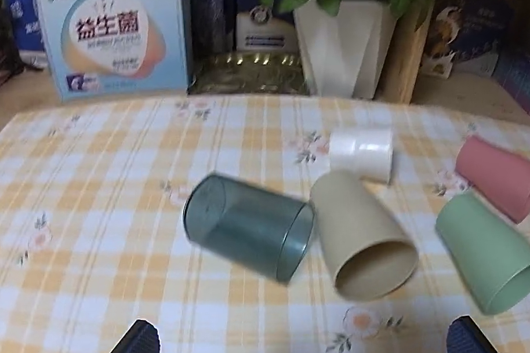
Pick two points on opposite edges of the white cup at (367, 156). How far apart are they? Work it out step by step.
True size: about 6.6 cm
Opposite edges: (329, 156), (392, 156)
Size in pixels = 392 - 329 = 63 px
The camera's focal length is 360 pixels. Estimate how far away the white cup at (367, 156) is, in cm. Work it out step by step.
Depth = focal length * true size / size in pixels = 360 * 6.6 / 63 = 37.7 cm
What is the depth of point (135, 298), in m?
0.273
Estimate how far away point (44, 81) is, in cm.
62.1
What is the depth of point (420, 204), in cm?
37.9
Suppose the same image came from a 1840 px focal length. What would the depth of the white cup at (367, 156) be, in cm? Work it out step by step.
Depth = focal length * true size / size in pixels = 1840 * 6.6 / 63 = 192.8 cm
